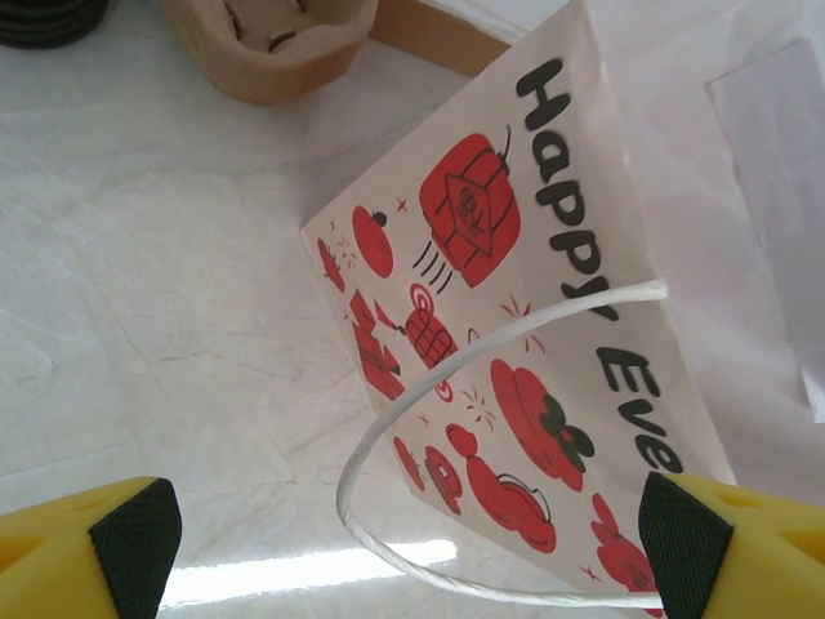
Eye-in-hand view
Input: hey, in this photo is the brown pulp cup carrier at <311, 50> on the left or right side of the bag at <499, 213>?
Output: left
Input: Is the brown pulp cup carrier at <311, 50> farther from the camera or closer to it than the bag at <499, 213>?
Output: farther
